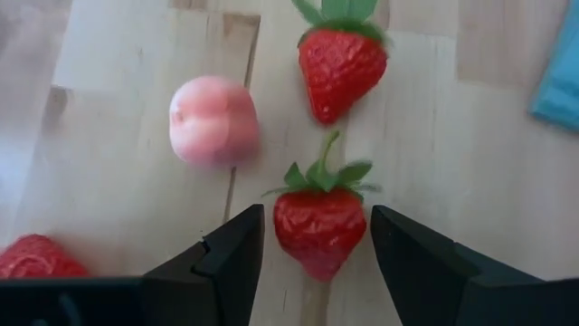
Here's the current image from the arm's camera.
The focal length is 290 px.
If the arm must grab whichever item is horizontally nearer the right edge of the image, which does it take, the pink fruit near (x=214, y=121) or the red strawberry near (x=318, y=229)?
the red strawberry
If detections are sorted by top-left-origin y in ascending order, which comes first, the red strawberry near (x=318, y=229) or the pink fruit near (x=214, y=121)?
the pink fruit
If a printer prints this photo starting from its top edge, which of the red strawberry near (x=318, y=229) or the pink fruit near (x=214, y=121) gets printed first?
the pink fruit
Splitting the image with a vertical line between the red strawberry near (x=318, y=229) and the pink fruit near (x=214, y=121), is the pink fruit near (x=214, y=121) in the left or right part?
left
